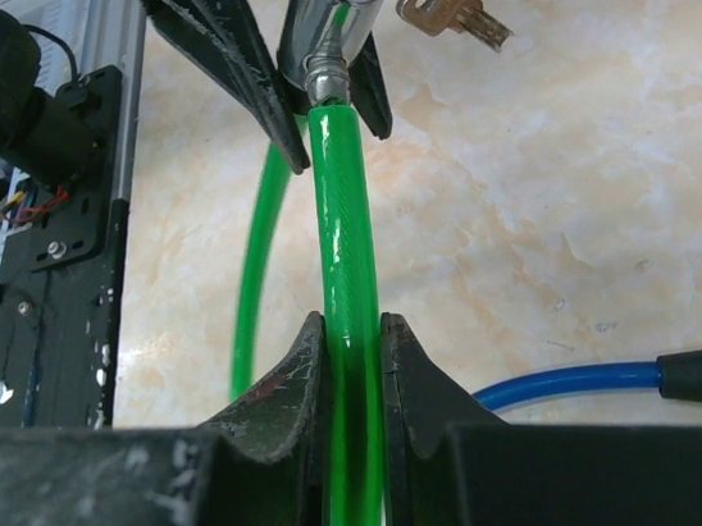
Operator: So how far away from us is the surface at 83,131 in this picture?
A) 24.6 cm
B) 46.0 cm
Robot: B
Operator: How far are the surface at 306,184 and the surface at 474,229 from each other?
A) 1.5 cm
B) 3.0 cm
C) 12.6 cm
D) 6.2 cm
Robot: C
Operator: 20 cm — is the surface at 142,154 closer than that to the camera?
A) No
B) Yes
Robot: A
